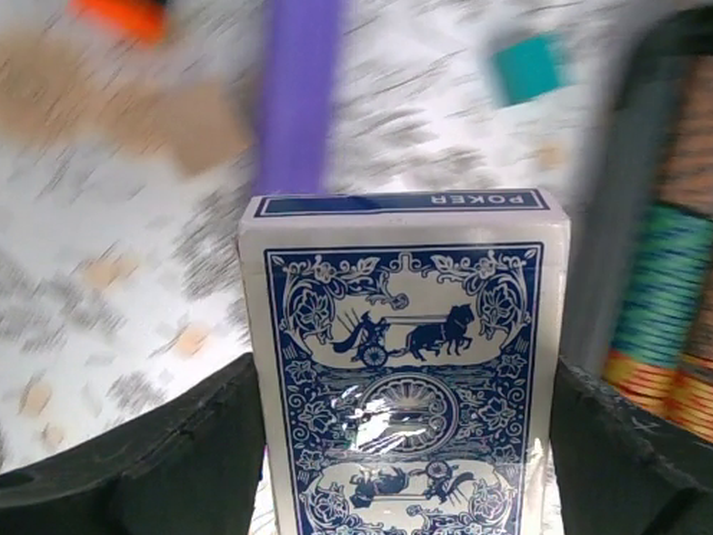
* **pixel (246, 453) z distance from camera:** 12.7 cm
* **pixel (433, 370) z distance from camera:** 12.8 cm
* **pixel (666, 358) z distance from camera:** 27.8 cm
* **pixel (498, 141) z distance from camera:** 29.7 cm
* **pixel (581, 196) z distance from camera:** 30.9 cm
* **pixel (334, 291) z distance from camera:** 12.3 cm
